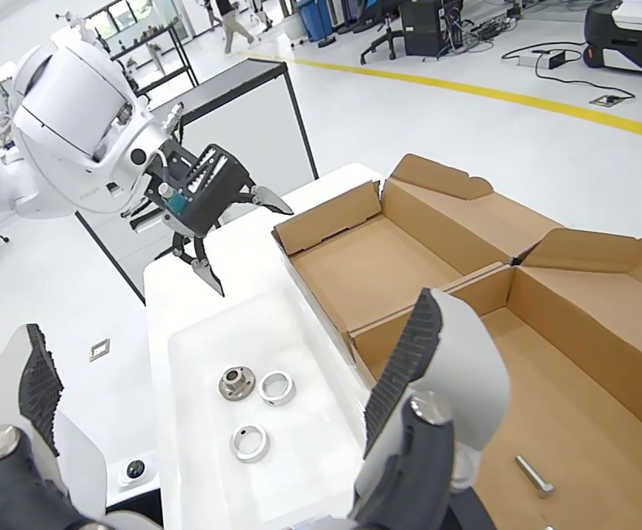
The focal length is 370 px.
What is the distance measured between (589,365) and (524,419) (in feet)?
0.297

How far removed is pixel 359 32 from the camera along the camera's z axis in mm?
4879

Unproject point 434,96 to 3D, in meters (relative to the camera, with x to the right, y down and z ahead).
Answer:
(0.762, -1.176, 2.916)

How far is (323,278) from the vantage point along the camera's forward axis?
0.659 m

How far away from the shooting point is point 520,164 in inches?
79.36

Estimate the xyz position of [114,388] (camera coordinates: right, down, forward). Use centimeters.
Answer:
(-91.9, 54.6, 146.7)

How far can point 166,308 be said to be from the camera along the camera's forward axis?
725mm

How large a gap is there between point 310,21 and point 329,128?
285.0 cm

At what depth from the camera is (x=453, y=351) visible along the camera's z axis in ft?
0.289

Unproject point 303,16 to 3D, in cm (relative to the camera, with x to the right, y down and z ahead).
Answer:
(-26.2, -315.1, 501.3)

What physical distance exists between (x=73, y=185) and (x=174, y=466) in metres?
0.368

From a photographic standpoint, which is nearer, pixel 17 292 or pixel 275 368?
pixel 275 368

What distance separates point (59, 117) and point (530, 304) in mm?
547

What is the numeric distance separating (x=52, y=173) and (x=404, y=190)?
0.544 meters

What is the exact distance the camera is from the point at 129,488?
743 mm

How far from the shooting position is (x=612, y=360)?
0.405 metres

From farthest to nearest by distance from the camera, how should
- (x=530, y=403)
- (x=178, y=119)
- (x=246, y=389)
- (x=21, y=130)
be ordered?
1. (x=246, y=389)
2. (x=530, y=403)
3. (x=178, y=119)
4. (x=21, y=130)

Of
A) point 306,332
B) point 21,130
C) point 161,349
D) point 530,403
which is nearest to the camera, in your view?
point 21,130

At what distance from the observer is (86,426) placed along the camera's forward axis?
132.7 centimetres

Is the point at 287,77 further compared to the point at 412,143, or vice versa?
the point at 412,143

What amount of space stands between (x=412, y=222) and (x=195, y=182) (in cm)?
47.1

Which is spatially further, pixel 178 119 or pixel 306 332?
pixel 306 332

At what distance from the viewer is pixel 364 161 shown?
249.2cm
